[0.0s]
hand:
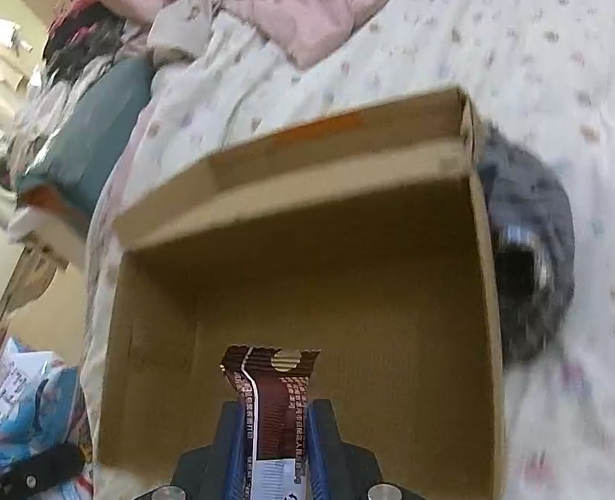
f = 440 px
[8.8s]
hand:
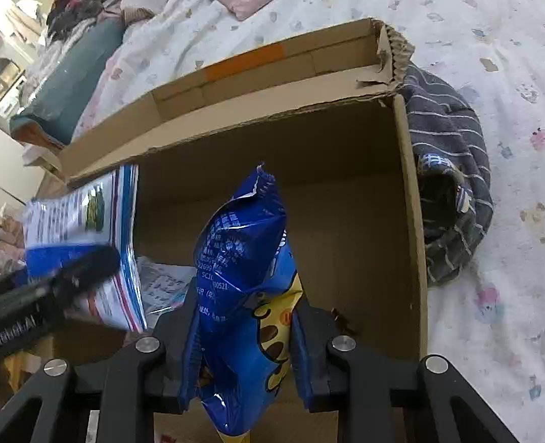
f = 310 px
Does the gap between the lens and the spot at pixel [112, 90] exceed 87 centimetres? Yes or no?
No.
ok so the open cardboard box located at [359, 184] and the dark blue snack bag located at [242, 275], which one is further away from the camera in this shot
The open cardboard box.
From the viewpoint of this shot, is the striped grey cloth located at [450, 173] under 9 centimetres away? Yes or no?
No.
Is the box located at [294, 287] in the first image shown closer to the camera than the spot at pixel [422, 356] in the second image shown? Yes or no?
No.
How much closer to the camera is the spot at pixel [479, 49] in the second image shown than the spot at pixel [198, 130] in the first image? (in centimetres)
38.6 centimetres.
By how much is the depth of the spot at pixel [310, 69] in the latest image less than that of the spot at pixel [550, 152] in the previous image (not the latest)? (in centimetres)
6.8 centimetres.
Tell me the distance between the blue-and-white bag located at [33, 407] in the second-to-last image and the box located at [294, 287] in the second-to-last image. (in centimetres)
24.2 centimetres.
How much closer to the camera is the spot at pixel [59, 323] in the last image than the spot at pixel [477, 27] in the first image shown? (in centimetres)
43.5 centimetres.
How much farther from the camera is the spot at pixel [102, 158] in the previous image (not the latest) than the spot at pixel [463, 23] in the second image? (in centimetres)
34.5 centimetres.
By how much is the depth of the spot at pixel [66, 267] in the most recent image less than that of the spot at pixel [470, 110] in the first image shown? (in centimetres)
13.8 centimetres.
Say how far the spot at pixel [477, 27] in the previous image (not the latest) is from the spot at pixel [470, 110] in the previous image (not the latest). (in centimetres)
38.4 centimetres.
